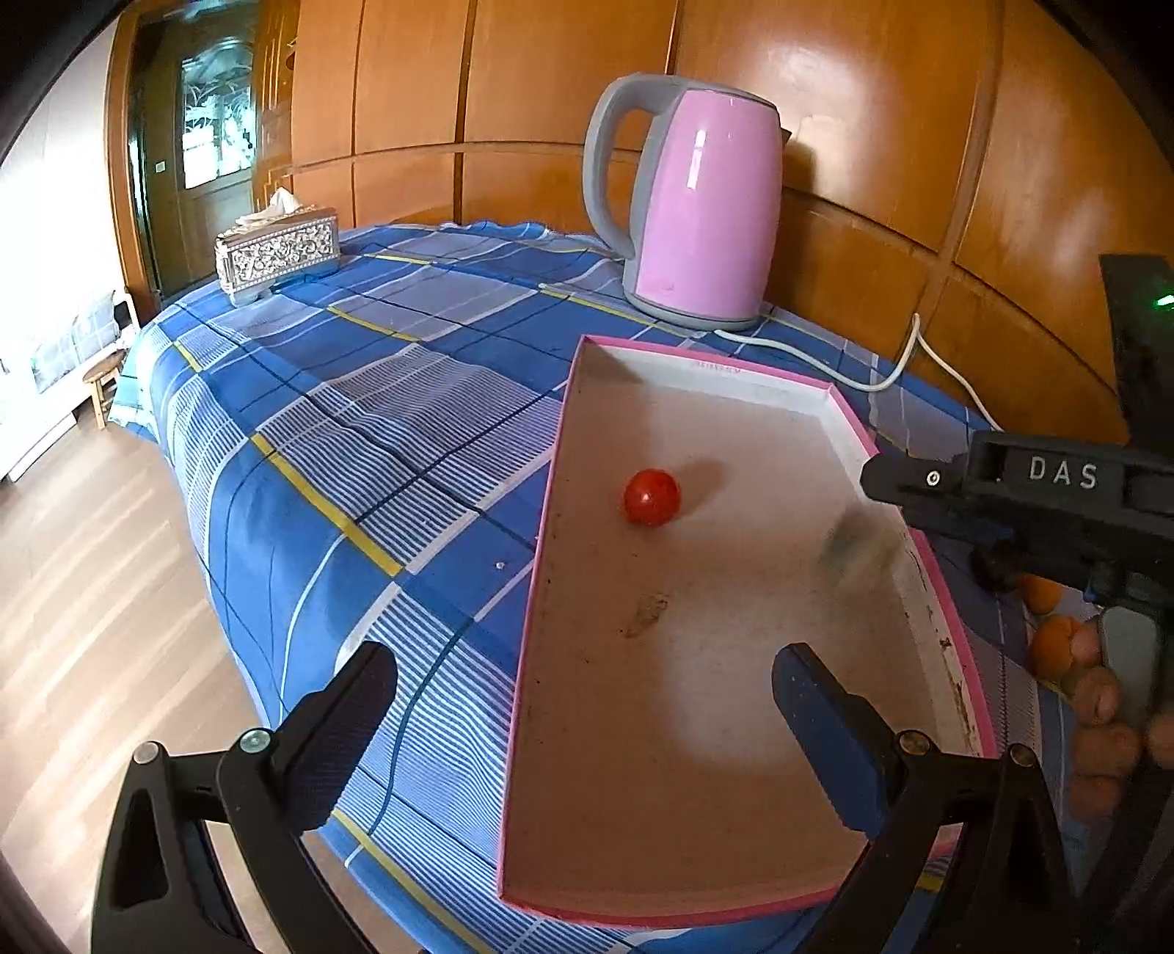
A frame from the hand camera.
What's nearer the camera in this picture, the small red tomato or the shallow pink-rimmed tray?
the shallow pink-rimmed tray
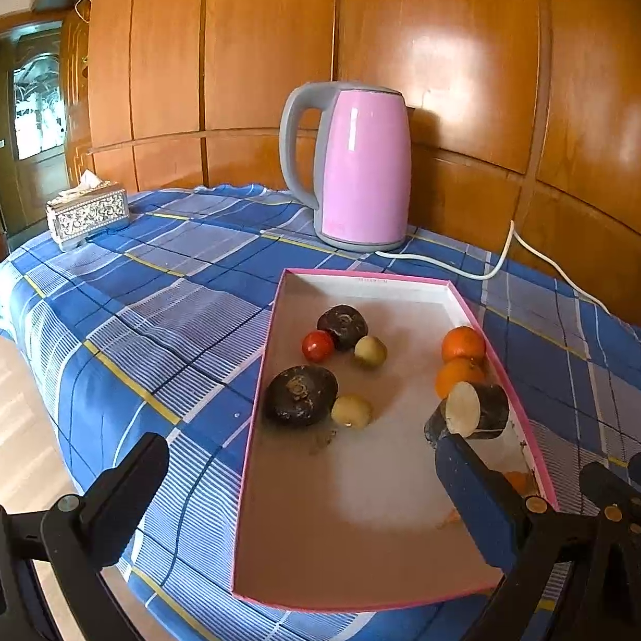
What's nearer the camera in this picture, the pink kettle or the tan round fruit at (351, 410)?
the tan round fruit
